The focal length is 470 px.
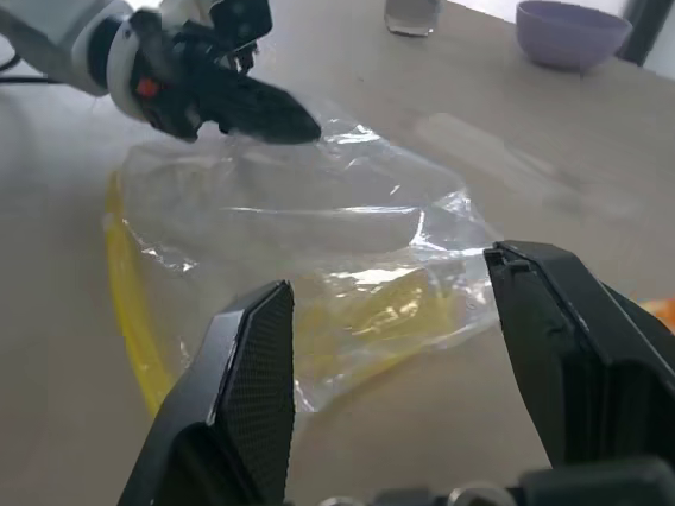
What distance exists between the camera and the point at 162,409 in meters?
0.067

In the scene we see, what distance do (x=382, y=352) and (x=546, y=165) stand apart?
24.2 cm

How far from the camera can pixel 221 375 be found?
69mm

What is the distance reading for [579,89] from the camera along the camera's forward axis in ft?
1.758

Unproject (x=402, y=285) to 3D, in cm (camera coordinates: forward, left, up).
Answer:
(24.3, -3.3, -1.7)

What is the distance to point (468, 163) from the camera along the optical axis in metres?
0.356

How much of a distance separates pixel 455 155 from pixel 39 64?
0.299 meters

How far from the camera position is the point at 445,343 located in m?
0.218

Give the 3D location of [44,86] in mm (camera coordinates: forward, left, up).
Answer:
(427, 269, 153)

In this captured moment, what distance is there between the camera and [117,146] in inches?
13.67

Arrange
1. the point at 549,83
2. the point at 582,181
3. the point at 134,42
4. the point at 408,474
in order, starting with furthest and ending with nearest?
the point at 549,83 > the point at 582,181 > the point at 134,42 > the point at 408,474

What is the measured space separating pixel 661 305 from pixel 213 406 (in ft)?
0.747

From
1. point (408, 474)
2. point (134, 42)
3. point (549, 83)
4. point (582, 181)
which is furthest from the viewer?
point (549, 83)

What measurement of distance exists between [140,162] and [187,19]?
0.100 m

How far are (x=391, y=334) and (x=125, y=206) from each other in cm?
18.1

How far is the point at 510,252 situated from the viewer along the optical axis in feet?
0.288

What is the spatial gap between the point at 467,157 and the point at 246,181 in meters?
0.173

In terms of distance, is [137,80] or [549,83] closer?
[137,80]

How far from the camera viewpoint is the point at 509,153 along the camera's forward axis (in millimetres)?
378

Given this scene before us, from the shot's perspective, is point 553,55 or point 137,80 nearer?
point 137,80

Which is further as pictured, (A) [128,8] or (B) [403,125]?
(B) [403,125]

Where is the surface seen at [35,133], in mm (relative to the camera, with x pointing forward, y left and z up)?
(357, 231, 91)

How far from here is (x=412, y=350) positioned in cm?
21.5
